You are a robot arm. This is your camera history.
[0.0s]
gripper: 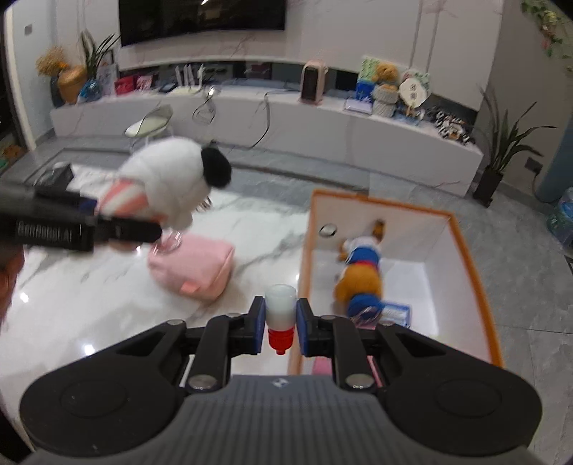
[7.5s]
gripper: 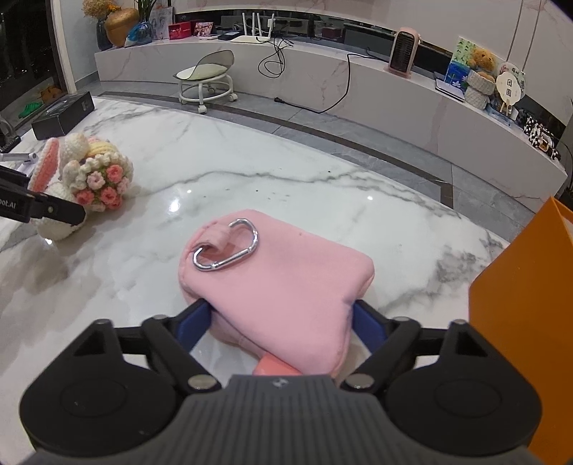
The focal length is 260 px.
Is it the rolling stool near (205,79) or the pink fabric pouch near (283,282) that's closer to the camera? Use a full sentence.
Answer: Of the rolling stool near (205,79) and the pink fabric pouch near (283,282), nearest the camera position is the pink fabric pouch.
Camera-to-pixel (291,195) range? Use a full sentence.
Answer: In camera coordinates, pixel (291,195) has a depth of 258 mm.
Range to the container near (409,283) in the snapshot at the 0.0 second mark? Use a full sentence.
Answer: The estimated depth of the container near (409,283) in the snapshot at the 0.0 second mark from the camera is 388 mm.
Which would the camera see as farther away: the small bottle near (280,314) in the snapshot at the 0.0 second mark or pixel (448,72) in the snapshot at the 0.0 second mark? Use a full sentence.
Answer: Comparing how far the small bottle near (280,314) in the snapshot at the 0.0 second mark and pixel (448,72) in the snapshot at the 0.0 second mark are from the camera, the farther is pixel (448,72) in the snapshot at the 0.0 second mark.
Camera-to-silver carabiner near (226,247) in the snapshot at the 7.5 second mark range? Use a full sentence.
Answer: Along the camera's viewing axis, the silver carabiner near (226,247) in the snapshot at the 7.5 second mark is 160 mm out.
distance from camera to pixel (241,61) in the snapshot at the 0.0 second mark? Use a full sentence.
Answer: The distance from the camera to pixel (241,61) in the snapshot at the 0.0 second mark is 1423 mm.
